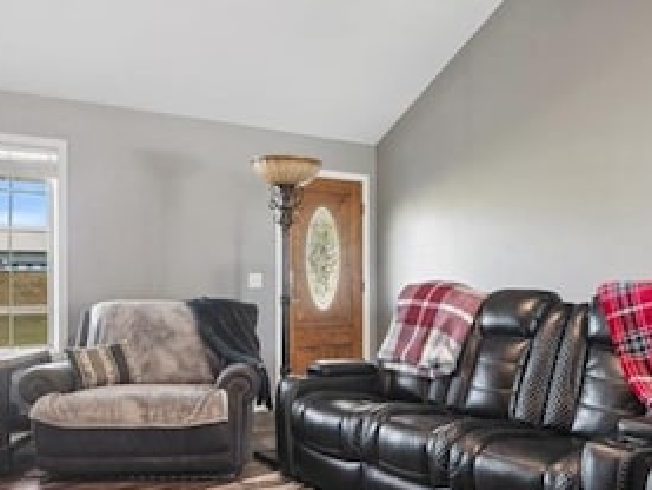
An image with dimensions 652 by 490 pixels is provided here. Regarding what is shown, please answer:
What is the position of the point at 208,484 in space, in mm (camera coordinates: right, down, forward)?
(-642, 1314, 3727)

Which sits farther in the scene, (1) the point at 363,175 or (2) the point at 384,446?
(1) the point at 363,175

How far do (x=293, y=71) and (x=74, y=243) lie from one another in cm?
212

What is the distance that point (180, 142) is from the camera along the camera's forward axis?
551 cm

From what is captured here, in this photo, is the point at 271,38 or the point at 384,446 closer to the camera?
the point at 384,446

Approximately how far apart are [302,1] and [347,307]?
9.47 feet

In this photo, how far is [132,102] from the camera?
524 cm

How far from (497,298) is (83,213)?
308 centimetres

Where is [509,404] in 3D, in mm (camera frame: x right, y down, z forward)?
(869, 754, 3198)

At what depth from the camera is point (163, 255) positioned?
17.7ft

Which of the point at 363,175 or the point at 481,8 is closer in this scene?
the point at 481,8

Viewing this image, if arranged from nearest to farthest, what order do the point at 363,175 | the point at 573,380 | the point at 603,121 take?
the point at 573,380, the point at 603,121, the point at 363,175

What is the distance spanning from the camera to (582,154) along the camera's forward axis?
16.1 ft

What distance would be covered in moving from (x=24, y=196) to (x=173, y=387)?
1.85 meters

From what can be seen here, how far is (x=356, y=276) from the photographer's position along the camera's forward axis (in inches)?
262

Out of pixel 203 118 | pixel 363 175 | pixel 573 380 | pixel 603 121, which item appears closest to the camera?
pixel 573 380

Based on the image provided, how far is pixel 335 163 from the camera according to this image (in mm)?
6451

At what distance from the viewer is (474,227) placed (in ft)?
18.7

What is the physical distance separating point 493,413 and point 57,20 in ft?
11.5

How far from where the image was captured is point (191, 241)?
218 inches

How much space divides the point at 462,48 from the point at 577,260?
2.13 metres

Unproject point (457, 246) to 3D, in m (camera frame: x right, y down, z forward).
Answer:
(1.13, 0.02, 5.85)

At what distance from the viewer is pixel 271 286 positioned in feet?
19.7
